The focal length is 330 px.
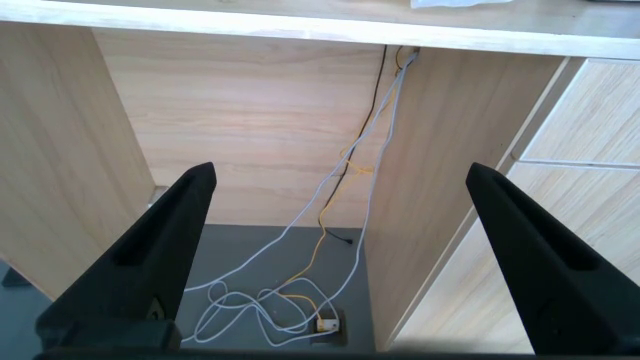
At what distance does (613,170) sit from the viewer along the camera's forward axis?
378 mm

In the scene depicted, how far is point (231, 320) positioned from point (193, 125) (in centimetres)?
62.5

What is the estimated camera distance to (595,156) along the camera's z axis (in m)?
0.362

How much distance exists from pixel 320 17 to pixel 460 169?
0.393 m

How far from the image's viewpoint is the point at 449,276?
0.601 meters

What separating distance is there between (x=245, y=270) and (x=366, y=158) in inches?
22.74

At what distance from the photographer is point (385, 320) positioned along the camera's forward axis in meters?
0.947

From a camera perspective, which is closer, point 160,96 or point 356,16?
point 356,16

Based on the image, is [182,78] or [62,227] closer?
[62,227]

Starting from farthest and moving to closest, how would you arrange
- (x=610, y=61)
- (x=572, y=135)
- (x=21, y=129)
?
(x=21, y=129)
(x=572, y=135)
(x=610, y=61)

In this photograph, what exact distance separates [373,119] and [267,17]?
719 millimetres

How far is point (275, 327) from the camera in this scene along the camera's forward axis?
3.520ft

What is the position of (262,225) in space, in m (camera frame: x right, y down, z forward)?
(-0.226, 0.148, 1.309)

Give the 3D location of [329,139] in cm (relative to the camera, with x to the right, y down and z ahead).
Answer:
(2.6, -14.4, 101.1)

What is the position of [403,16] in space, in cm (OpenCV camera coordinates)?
(6.4, -13.2, 25.9)

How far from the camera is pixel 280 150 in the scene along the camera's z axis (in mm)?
1045

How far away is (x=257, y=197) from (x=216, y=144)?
25.9 cm

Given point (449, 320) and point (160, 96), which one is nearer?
point (449, 320)

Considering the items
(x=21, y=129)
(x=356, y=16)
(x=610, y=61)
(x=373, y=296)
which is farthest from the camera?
(x=373, y=296)

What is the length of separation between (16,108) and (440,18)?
70.6 cm

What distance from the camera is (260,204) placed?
123.2cm

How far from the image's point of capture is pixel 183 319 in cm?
108.7

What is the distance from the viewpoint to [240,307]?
110.7 cm
